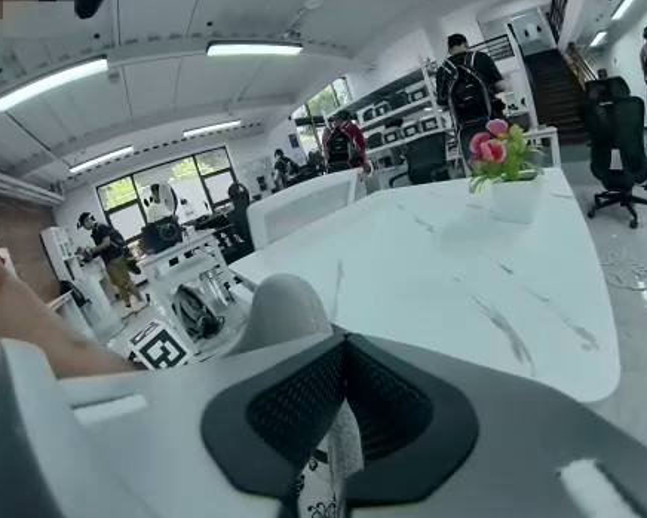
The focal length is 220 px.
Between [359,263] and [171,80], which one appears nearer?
[359,263]

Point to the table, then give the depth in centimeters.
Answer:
(494, 278), 20.0 centimeters

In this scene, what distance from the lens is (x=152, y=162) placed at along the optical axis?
4.338 metres

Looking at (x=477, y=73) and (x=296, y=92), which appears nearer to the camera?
(x=477, y=73)

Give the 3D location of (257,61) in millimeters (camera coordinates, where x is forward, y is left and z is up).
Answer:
(2605, 1096, 2931)

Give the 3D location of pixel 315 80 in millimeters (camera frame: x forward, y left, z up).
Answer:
(3706, 245, 3560)

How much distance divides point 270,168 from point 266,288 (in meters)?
5.523

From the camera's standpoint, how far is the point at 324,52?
2.611 meters

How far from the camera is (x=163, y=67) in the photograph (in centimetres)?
192.8

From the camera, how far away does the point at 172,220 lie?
152.9 centimetres

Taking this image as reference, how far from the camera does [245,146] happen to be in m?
4.915

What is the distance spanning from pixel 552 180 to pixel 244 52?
2.981 m

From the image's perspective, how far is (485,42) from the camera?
13.518 ft

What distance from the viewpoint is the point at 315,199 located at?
28.20 inches

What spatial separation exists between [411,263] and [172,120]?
467.3 cm

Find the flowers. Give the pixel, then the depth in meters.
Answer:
[505,159], 0.234 meters

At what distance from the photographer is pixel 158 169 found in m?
4.462

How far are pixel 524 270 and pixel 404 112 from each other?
10.563 feet

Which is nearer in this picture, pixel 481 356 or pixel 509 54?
pixel 481 356
